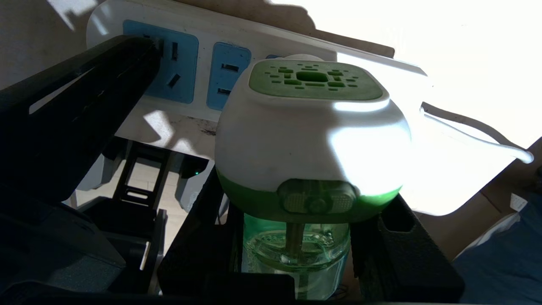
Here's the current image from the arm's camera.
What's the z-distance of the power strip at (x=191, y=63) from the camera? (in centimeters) 16.7 cm, roughly.
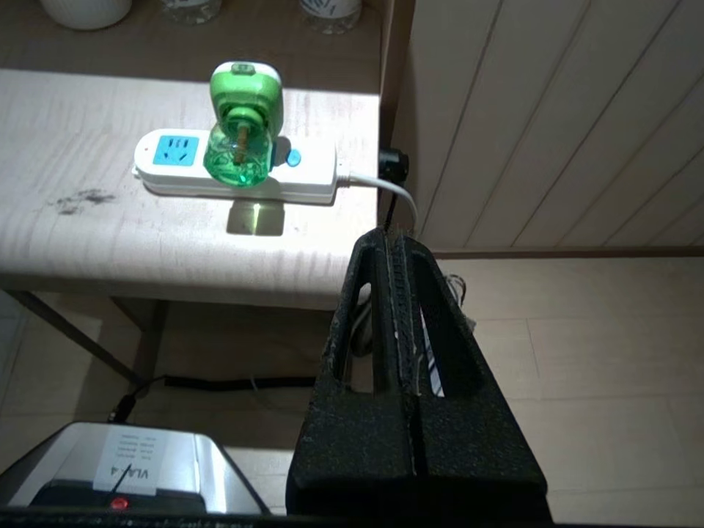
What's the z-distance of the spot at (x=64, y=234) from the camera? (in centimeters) 37.5 cm, roughly.
